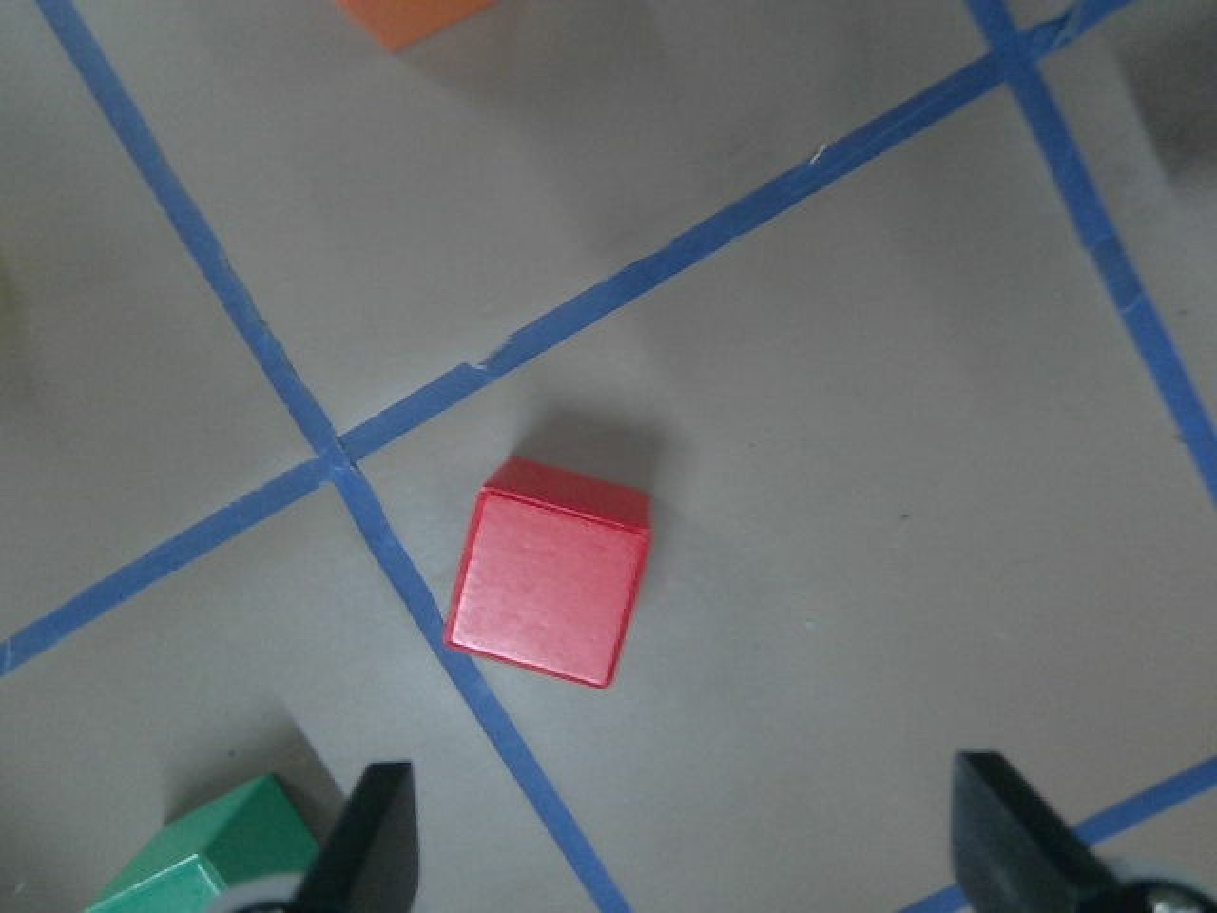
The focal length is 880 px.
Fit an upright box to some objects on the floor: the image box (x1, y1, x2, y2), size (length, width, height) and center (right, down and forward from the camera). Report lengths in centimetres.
red cube: [445, 458, 650, 687], [5.1, 4.8, 4.8], [-1.6, 3.1, 26.8] cm

